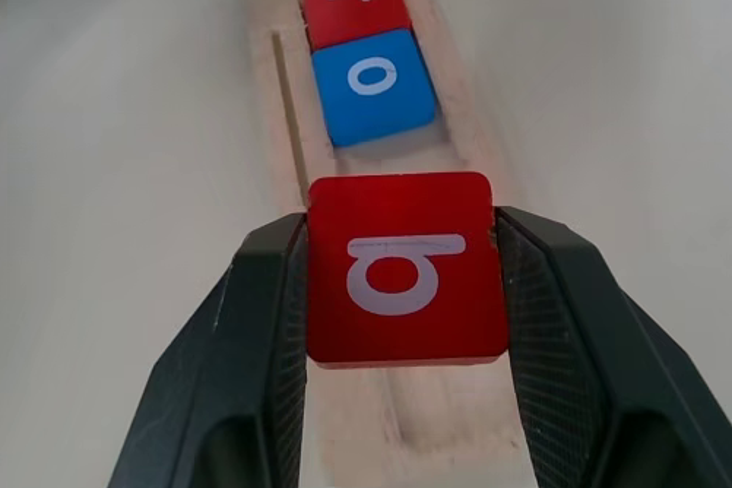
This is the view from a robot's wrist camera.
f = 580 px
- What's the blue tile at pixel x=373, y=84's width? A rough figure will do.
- around 3cm
